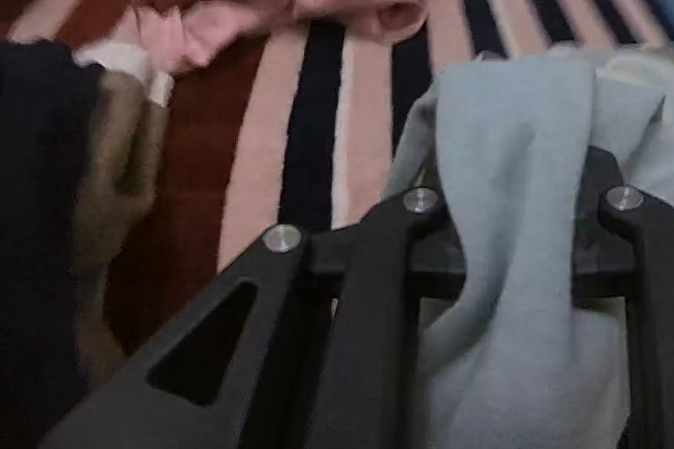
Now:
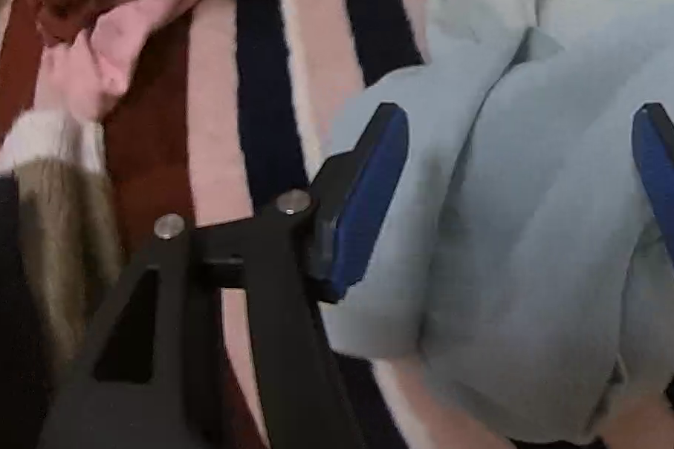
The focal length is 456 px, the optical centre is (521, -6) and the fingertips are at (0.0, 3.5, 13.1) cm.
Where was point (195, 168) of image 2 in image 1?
[244, 134]
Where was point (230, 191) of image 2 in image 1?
[268, 156]
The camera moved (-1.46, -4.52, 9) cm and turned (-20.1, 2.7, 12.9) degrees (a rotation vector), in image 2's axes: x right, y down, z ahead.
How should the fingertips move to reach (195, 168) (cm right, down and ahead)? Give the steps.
Same point in image 1: (244, 134)
Lens distortion: large, but it mostly cancels out here
Corrected for the turn = (244, 134) rotated by (20.1, -2.7, -12.9) degrees = (253, 30)
Parallax in y = 30 - 168 = -138 px
Pixels from centre = 30 - (-6) = 36 px
Depth = (focal length * move down - pixels from centre * move ahead) / parallax = (456 * (-4.52) - 36 * 9) / (-138) = (-2061.12 - 324) / (-138) = -2385.12 / (-138) = 17.3 cm
Right of the camera ≈ -16.4 cm
Down from the camera ≈ 8.8 cm
From the fingertips = (right, down, depth) - fingertips = (-16.4, 8.8, 17.3) - (0.0, 3.5, 13.1) = (-16.4, 5.3, 4.2) cm
Is that point where the fingertips would close? no
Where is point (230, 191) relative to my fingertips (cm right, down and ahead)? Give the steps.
Same point in image 1: (268, 156)
Lens distortion: large, but it mostly cancels out here
Corrected for the turn = (268, 156) rotated by (20.1, -2.7, -12.9) degrees = (284, 44)
Parallax in y = 44 - 191 = -147 px
Pixels from centre = 44 - (-6) = 50 px
Depth = (focal length * move down - pixels from centre * move ahead) / parallax = (456 * (-4.52) - 50 * 9) / (-147) = (-2061.12 - 450) / (-147) = -2511.12 / (-147) = 17.1 cm
Right of the camera ≈ -13.9 cm
Down from the camera ≈ 9.4 cm
From the fingertips = (right, down, depth) - fingertips = (-13.9, 9.4, 17.1) - (0.0, 3.5, 13.1) = (-13.9, 5.9, 4.0) cm
Is that point where the fingertips would close? no
